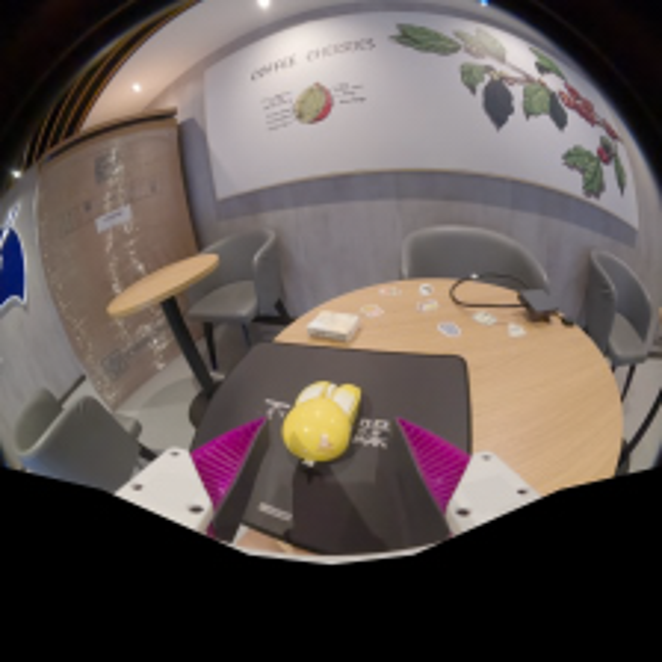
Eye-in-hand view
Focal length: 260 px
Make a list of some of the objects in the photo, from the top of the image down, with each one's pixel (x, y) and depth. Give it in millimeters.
- gray chair: [441, 249], 1012 mm
- gray chair: [243, 291], 1542 mm
- black power adapter: [539, 305], 316 mm
- small white sticker: [427, 305], 417 mm
- small white sticker: [483, 317], 364 mm
- small white sticker: [450, 329], 351 mm
- yellow plush toy: [320, 427], 198 mm
- black mat: [373, 497], 169 mm

